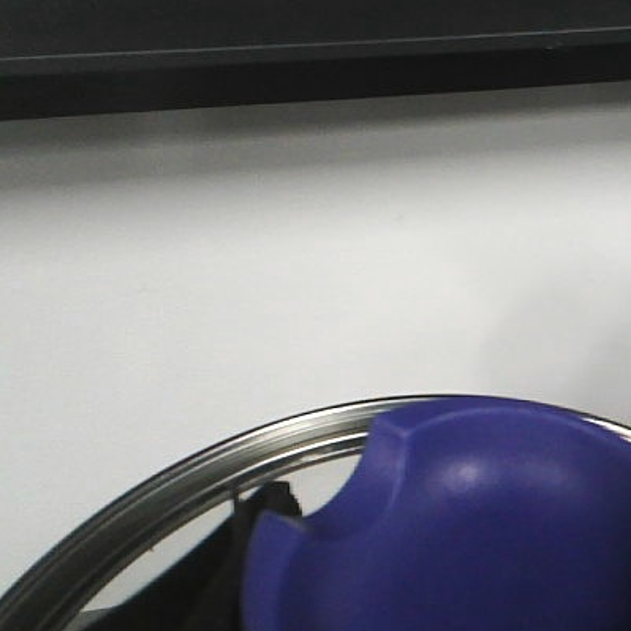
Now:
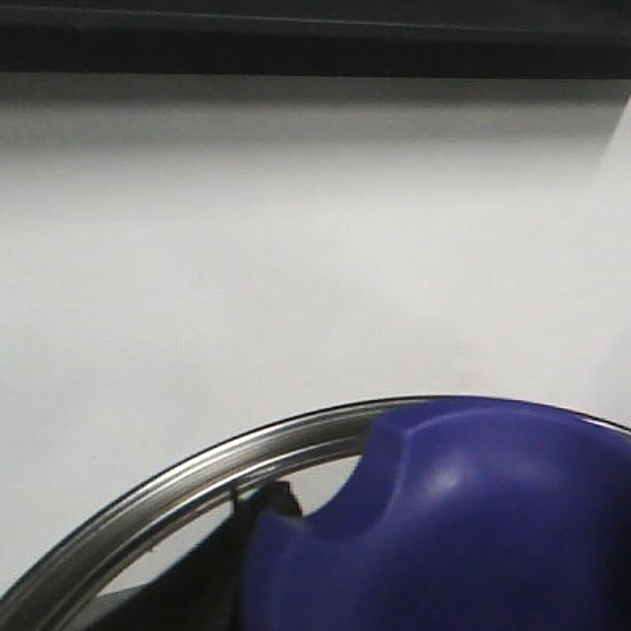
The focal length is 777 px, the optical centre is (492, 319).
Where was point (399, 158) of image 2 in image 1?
out of view
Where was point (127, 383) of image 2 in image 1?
[522, 359]
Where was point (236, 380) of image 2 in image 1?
[608, 360]
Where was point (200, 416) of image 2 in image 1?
[575, 391]
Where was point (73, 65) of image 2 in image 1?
[537, 83]
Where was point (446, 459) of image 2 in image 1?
moved
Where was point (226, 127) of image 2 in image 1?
[622, 128]
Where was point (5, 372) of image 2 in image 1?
[434, 345]
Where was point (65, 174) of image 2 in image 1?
[493, 177]
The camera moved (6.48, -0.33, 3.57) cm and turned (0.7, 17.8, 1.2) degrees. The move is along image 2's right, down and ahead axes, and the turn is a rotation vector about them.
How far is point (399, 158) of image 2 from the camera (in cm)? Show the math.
Same point in image 1: out of view, so can't triangulate
Depth by eye ≈ 42.9 cm
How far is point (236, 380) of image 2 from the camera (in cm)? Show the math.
Same point in image 1: (608, 360)
Lens distortion: small
Without the rotation = (608, 360) rotated by (-0.7, -17.8, -1.2) degrees = (366, 370)
Shift in x = 366 - 236 = 130 px
Pixels from centre = 366 - 492 = -126 px
Depth = (focal length * move right - pixels from centre * move ahead) / shift = (777 * 6.48 - (-126) * 3.57) / 130 = (5034.96 - (-449.82)) / 130 = 5484.78 / 130 = 42.2 cm
